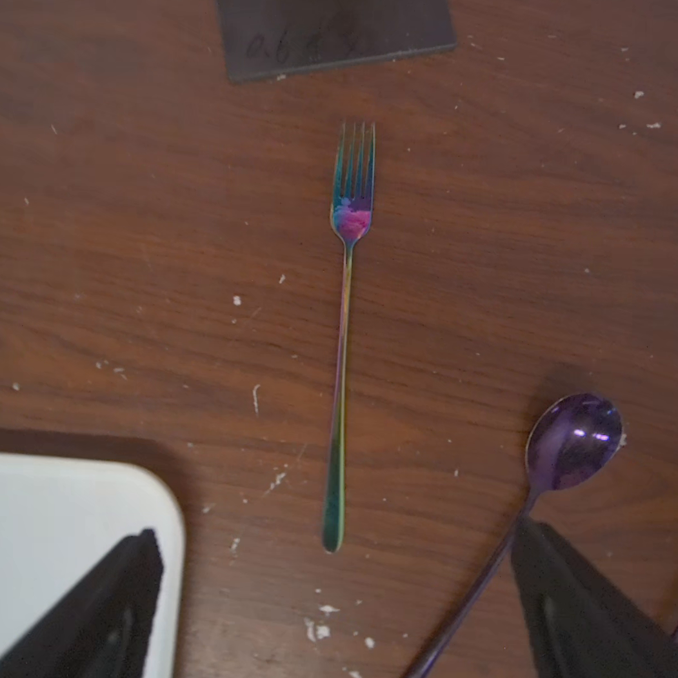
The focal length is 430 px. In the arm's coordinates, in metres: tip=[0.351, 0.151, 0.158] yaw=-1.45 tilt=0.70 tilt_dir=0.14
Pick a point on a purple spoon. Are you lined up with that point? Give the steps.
Purple spoon: at (575, 442)
Where the gripper would land if lowered straight down: (321, 475)
Error right in the picture ≈ 0.127 m
Error up in the picture ≈ 0.018 m
Picture right, in the arm's axes = (cos(yaw), sin(yaw)) = (cos(-1.45), sin(-1.45)) = (0.121, -0.993)
Picture up, in the arm's axes = (-sin(yaw), cos(yaw)) = (0.993, 0.121)
Move = error right × picture right + error up × picture up = 0.127 × (0.121, -0.993) + 0.018 × (0.993, 0.121) = (0.033, -0.124) m
Goal = tip + move = (0.351, 0.151) + (0.033, -0.124) = (0.384, 0.027) m
Distance to move = √(0.033² + (-0.124)²) = 0.128 m
Lined up (within 0.02 m)? 0.128 ≥ 0.02, so no
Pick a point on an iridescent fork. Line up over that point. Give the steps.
Iridescent fork: at (355, 163)
Where the gripper would land if lowered straight down: (321, 475)
Error right in the picture ≈ 0.018 m
Error up in the picture ≈ 0.162 m
Picture right, in the arm's axes = (cos(yaw), sin(yaw)) = (cos(-1.45), sin(-1.45)) = (0.121, -0.993)
Picture up, in the arm's axes = (-sin(yaw), cos(yaw)) = (0.993, 0.121)
Move = error right × picture right + error up × picture up = 0.018 × (0.121, -0.993) + 0.162 × (0.993, 0.121) = (0.163, 0.002) m
Goal = tip + move = (0.351, 0.151) + (0.163, 0.002) = (0.514, 0.153) m
Distance to move = √(0.163² + 0.002²) = 0.163 m
Lined up to begin with (within 0.02 m)? 0.163 ≥ 0.02, so no
